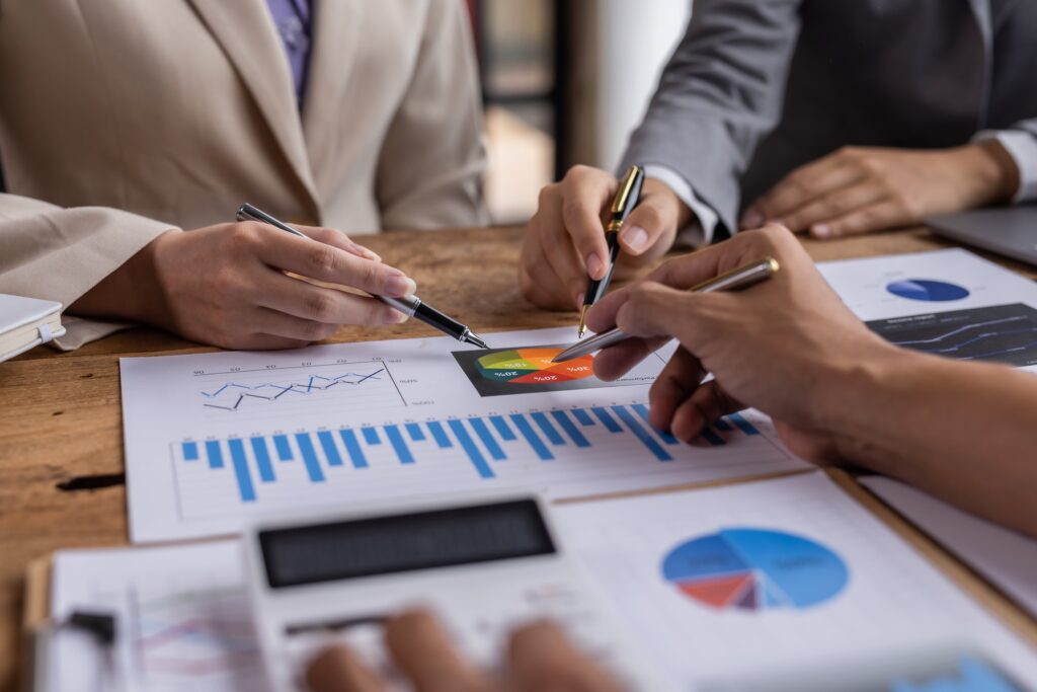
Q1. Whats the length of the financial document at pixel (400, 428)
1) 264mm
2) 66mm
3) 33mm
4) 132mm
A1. 1

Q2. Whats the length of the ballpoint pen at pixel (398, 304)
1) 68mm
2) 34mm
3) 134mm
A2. 3

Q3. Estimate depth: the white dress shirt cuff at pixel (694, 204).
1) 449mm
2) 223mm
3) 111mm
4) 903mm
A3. 4

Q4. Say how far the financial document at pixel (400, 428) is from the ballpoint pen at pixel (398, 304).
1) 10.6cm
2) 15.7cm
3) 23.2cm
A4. 1

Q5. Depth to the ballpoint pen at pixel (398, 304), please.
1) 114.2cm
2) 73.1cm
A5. 2

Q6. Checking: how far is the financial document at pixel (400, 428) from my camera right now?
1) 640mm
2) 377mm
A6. 1

